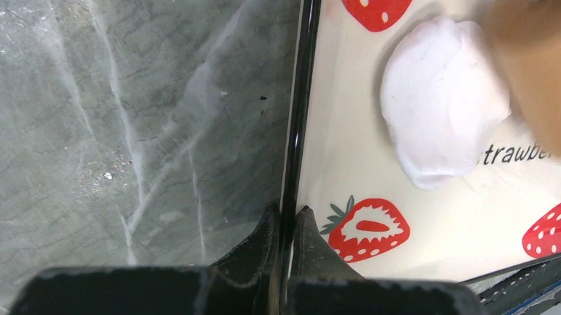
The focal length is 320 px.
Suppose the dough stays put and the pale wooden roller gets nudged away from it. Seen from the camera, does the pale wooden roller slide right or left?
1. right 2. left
1
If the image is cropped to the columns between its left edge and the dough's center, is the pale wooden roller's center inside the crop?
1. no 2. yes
1
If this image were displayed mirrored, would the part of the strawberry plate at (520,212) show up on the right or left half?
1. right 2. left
2
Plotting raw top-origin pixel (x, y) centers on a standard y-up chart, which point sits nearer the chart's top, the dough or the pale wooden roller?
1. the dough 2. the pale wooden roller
1
